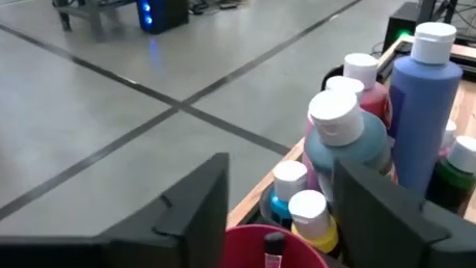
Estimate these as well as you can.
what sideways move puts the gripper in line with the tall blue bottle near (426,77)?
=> right 0.117 m
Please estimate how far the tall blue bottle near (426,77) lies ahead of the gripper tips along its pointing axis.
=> about 0.144 m
